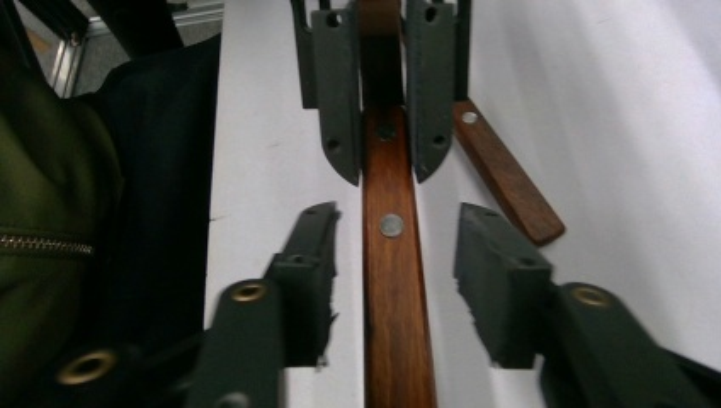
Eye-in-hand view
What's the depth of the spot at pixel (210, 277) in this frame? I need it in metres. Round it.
Approximately 0.16 metres.
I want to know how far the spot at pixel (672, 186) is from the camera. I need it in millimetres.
About 152 millimetres from the camera.
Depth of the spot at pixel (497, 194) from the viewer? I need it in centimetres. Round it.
That's 15 centimetres.
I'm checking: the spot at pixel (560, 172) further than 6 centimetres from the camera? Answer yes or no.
yes
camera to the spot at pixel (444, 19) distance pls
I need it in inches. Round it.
Approximately 3 inches.
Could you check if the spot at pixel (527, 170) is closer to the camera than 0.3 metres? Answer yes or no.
yes
